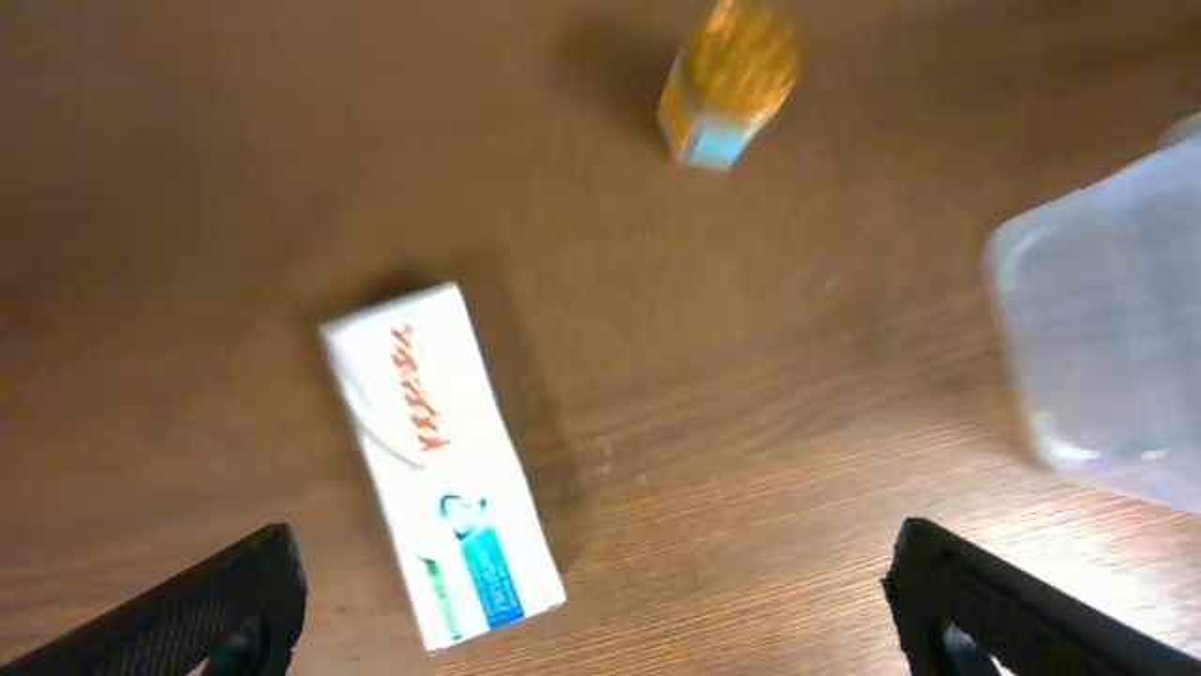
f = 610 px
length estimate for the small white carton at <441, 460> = 122 millimeters
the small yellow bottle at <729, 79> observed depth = 209 millimeters
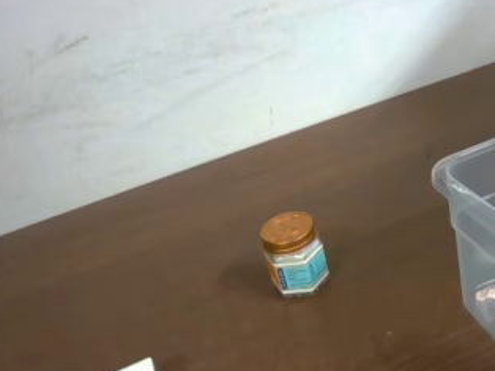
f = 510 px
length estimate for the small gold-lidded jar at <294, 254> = 62 millimeters
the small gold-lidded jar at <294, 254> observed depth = 362 millimeters
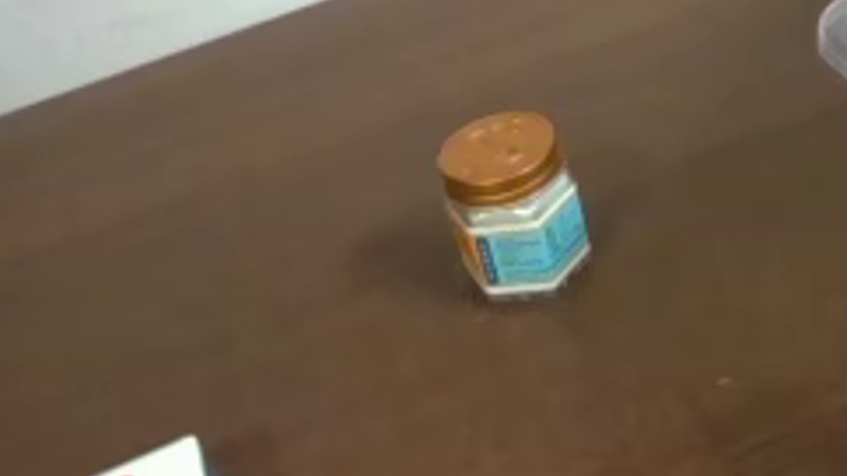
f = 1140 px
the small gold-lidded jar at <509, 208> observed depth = 362 millimeters
